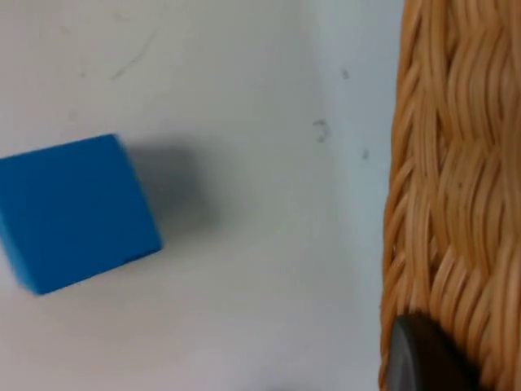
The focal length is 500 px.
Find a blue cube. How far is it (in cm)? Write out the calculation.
Pixel: (77, 212)
Opposite edges: (47, 148), (94, 275)
Apparent size = √((94 − 47)² + (275 − 148)²) = 135 px
True size ≈ 5.0 cm
Distance from the camera = focal length × true size / apparent size = 500 × 5.0 / 135 = 18.5 cm
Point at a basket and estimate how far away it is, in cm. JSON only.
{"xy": [452, 180], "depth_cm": 8.2}
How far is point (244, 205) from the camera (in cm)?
28.7
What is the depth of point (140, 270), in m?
0.25
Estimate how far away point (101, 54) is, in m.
0.25
